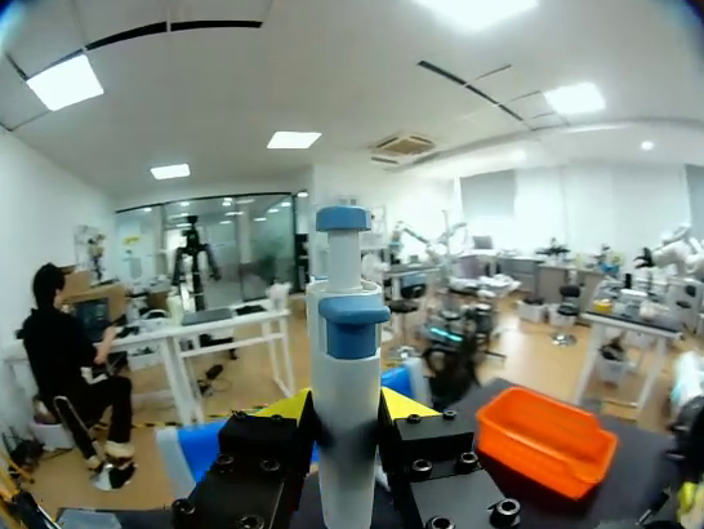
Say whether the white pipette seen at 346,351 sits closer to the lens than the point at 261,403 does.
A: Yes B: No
A: Yes
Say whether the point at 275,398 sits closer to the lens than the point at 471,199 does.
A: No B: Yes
B: Yes
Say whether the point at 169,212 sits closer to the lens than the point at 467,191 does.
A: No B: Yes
B: Yes
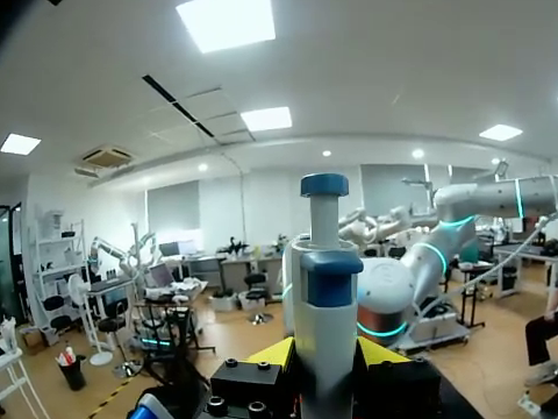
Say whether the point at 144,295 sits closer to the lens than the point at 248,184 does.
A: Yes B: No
A: Yes
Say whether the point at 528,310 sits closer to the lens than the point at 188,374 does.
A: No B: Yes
A: No
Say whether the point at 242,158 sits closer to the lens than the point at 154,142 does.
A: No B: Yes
A: No
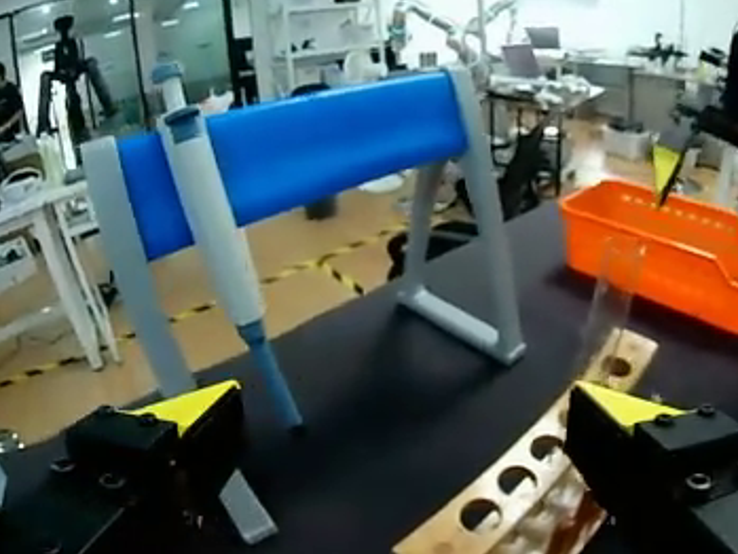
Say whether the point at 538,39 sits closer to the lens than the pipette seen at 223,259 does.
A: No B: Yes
A: No
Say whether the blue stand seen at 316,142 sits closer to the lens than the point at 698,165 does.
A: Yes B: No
A: Yes
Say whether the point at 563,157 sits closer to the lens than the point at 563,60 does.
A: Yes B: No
A: Yes
